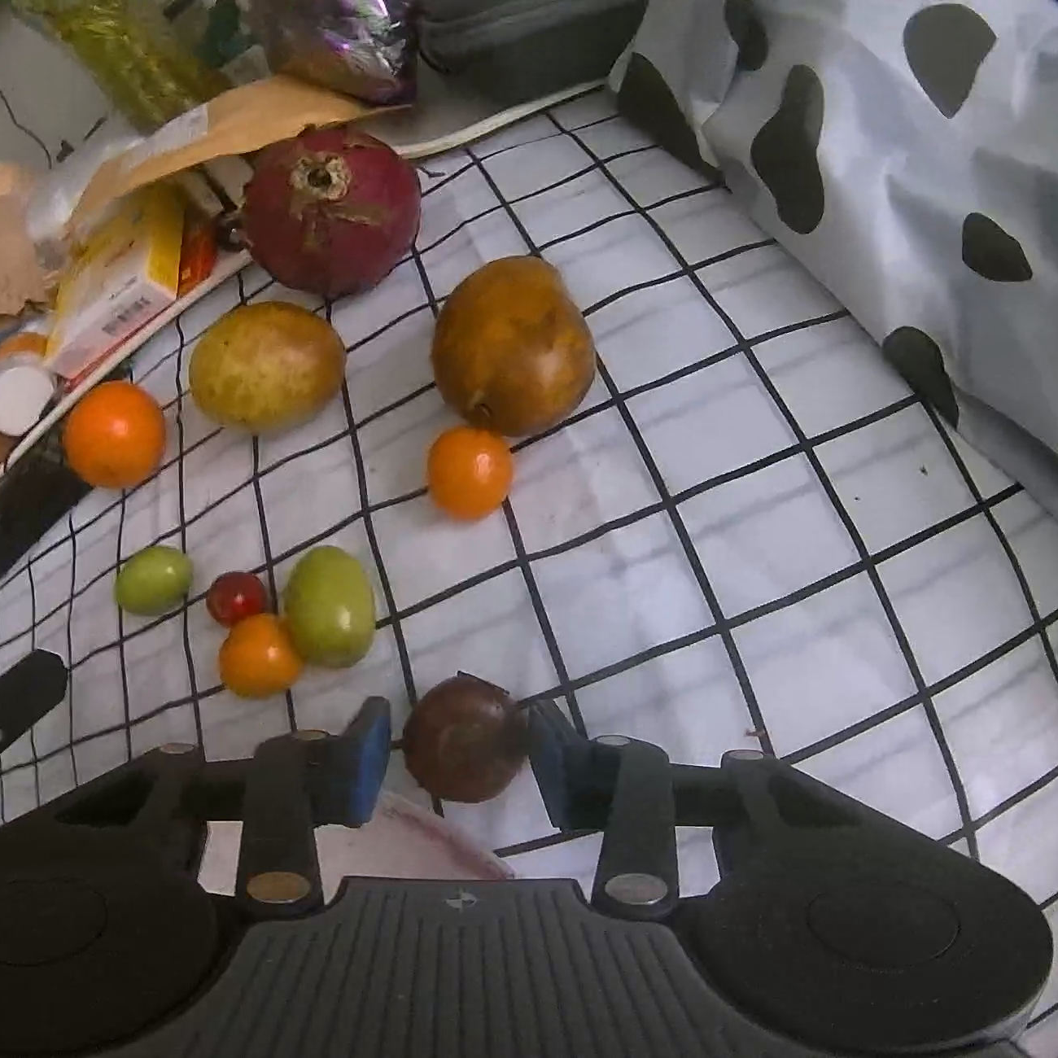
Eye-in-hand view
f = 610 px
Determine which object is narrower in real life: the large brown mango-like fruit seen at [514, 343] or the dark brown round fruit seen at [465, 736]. dark brown round fruit
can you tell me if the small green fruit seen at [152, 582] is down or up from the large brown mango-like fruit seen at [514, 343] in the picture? down
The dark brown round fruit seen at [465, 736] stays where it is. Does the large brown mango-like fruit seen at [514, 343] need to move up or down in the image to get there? down
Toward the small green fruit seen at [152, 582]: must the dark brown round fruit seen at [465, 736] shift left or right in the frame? left
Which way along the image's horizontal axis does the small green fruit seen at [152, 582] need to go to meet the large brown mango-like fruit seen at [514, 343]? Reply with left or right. right
